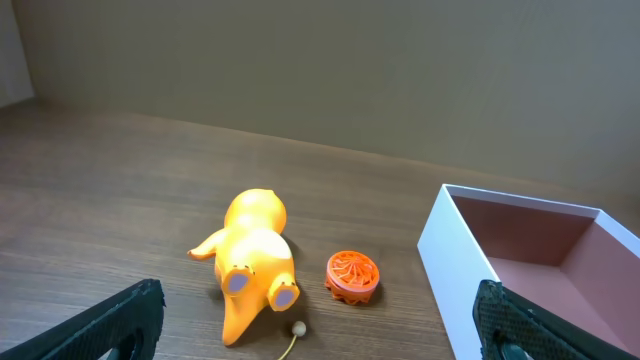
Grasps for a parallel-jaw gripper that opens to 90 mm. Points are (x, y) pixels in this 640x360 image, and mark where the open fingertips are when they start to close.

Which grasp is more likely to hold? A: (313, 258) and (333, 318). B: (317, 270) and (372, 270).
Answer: B

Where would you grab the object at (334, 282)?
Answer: [[315, 270], [385, 294]]

